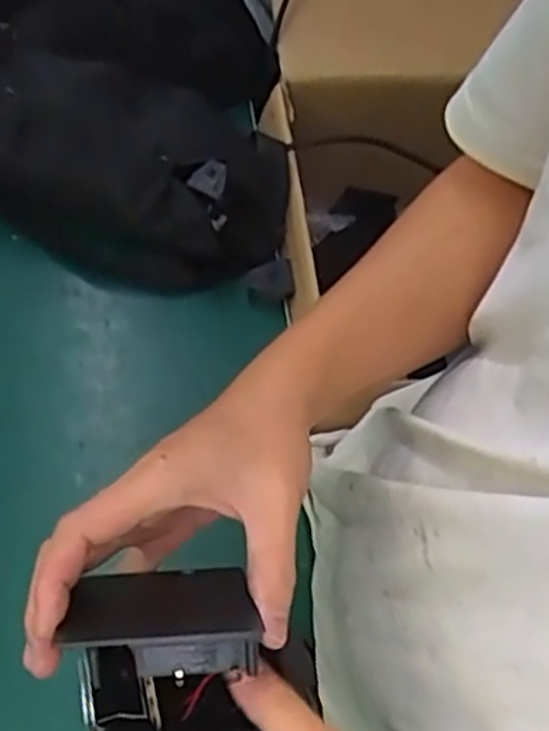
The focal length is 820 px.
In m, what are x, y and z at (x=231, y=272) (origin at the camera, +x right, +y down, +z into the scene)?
(-0.038, -0.072, 0.689)

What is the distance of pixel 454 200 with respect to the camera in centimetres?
43.3

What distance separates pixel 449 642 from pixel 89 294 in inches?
17.91

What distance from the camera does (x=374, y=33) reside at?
80.8 cm

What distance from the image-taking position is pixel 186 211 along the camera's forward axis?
66.3 centimetres

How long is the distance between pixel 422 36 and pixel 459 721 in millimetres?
654

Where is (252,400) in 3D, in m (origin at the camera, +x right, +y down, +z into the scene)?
(-0.011, 0.017, 0.359)

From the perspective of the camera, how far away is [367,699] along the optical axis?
0.39 m

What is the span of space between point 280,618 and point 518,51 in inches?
9.83

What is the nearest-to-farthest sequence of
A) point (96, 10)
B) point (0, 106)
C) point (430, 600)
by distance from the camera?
point (430, 600) < point (0, 106) < point (96, 10)

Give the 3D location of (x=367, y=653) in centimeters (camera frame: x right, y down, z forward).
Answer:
(4.4, 14.2, 38.6)

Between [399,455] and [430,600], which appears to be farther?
[399,455]

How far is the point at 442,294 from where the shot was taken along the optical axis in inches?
15.97

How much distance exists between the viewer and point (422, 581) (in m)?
0.34

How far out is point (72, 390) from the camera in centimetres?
63.4

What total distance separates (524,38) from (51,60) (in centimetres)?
46.0

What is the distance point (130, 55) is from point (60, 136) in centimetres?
10.7

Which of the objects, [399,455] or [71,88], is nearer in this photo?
[399,455]

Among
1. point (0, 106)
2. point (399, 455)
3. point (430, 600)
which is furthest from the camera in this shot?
point (0, 106)

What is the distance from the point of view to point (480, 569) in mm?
309

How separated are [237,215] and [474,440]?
0.37m

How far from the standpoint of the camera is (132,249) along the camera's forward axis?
0.68 metres
